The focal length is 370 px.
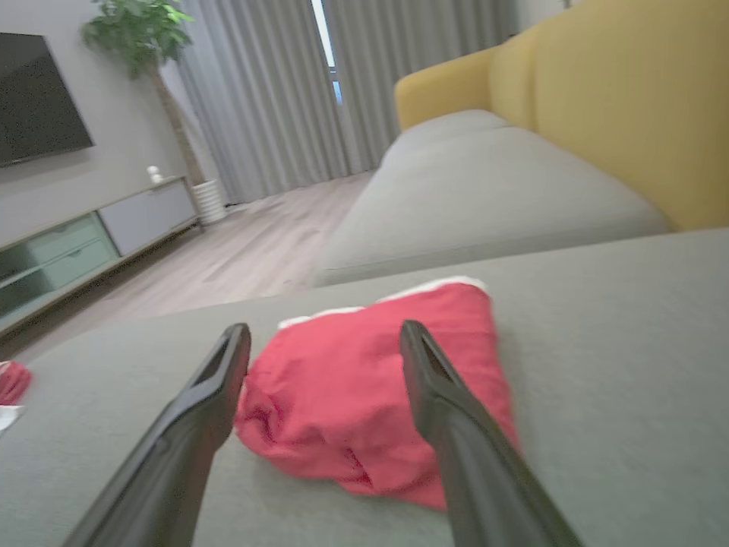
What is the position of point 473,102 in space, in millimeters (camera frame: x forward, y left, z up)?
(2576, -689, 1095)

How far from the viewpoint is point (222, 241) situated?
8.663 ft

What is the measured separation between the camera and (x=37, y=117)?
2.09 m

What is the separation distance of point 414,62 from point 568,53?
8.530 ft

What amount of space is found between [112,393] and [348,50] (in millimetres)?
3663

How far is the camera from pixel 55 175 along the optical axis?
2234 millimetres

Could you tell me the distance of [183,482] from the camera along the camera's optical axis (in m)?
0.06

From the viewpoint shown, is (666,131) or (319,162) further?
(319,162)

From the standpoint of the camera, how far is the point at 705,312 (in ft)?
0.92

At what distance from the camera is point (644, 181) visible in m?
0.67

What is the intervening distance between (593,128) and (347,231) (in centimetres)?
59.6

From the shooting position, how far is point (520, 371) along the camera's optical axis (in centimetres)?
25.8

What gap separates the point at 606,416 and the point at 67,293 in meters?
2.42

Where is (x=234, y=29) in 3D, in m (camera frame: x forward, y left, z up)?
(3.422, 1.186, 2.223)

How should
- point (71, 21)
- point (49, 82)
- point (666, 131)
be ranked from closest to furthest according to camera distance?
1. point (666, 131)
2. point (49, 82)
3. point (71, 21)

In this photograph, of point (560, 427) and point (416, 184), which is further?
point (416, 184)

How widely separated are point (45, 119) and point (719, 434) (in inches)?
121.42

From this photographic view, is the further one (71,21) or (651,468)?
(71,21)

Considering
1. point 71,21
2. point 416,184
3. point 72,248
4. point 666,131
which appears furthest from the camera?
point 71,21

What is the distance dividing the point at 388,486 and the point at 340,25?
12.586 feet

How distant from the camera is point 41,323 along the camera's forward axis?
1.95 m

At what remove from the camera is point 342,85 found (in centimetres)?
349.9

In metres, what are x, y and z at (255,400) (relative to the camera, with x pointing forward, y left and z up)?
(0.216, 0.066, -0.077)
